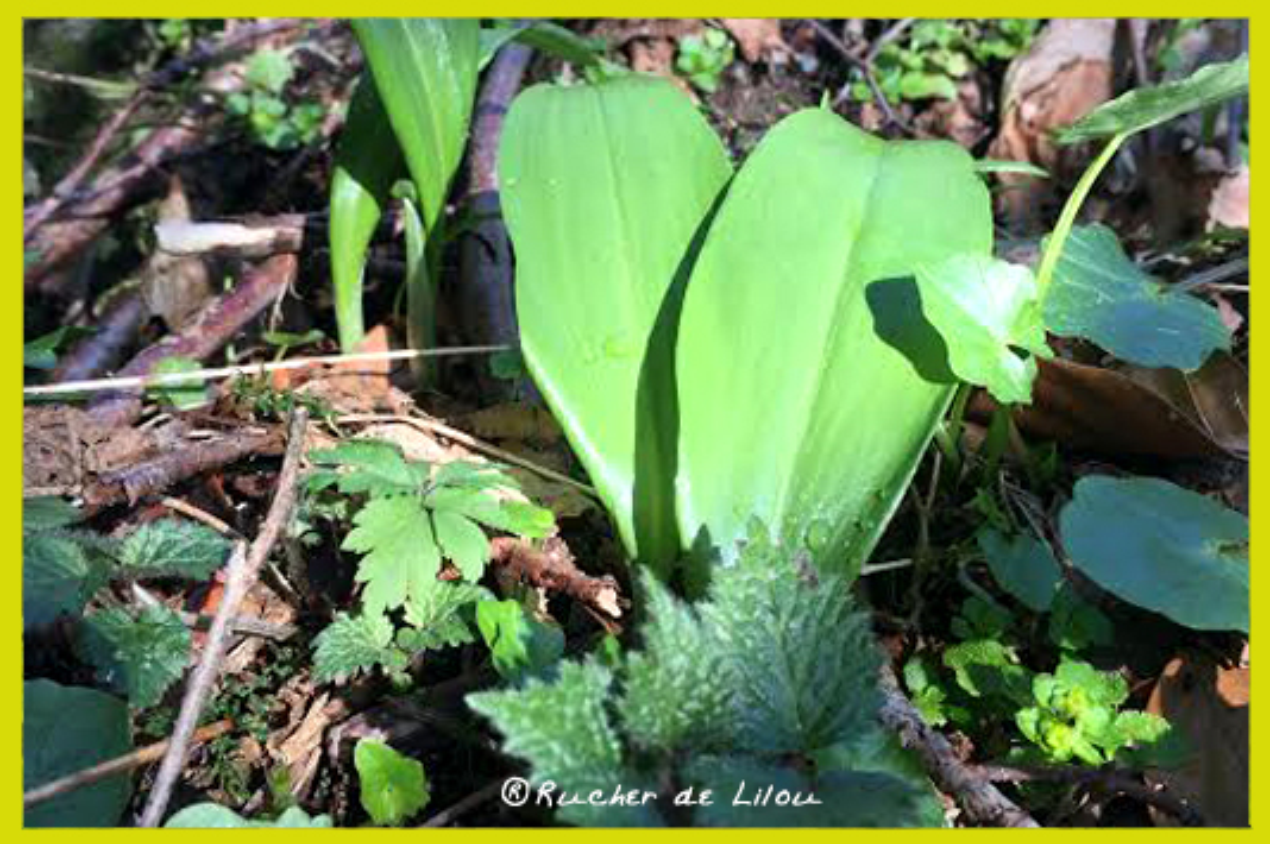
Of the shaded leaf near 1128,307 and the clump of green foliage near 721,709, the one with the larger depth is the shaded leaf.
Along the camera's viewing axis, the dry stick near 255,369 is 19 inches out.
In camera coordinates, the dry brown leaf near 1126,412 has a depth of 17 inches.
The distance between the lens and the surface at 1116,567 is 15 inches.
